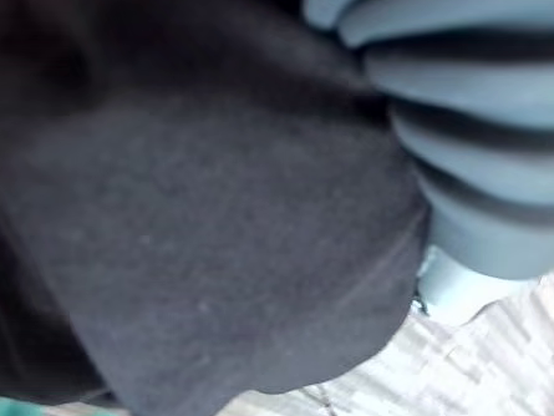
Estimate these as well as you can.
Estimate the distance that separates pixel column 401, row 348 and pixel column 154, row 265. Report lengths in millimeters. Roughly is fine. Answer: About 1186 mm
Can you measure pixel column 206, row 320 to pixel column 85, row 283, in millimeters? Roughly is fine. Answer: About 24 mm
Depth of pixel column 206, row 320 from the viewer, in millimeters? Roughly is fine. Answer: About 80 mm
Length of the straight line joining pixel column 228, row 334 and pixel column 198, row 356, in millimeters? Roughly is fine. Answer: About 9 mm
Tell me how far into the scene pixel column 154, row 265 sits, measured from the camera. Report lengths in millimeters. Roughly is fine. Answer: About 75 mm
What distance separates pixel column 116, row 379 from the camera, in millimeters? Roughly is fine. Answer: About 84 mm
Depth to pixel column 85, row 283, please. Report lengths in millimeters. Roughly is fine. Answer: About 77 mm
which one closer to camera, pixel column 401, row 348 or pixel column 198, row 356? Answer: Pixel column 198, row 356
